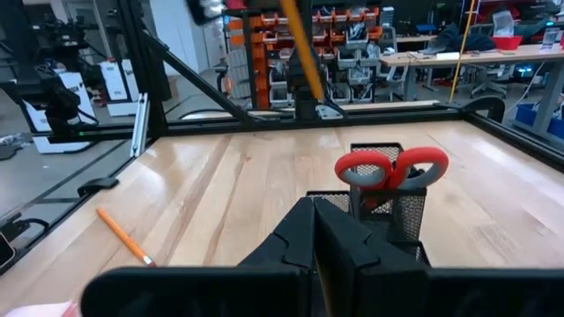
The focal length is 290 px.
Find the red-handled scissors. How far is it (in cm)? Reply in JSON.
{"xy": [389, 177], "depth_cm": 21.1}
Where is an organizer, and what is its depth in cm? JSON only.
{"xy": [404, 217], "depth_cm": 24.5}
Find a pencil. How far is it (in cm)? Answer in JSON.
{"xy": [128, 241], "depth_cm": 34.1}
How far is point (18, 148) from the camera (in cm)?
314.2
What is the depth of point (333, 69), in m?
2.186
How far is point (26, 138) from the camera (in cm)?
333.2
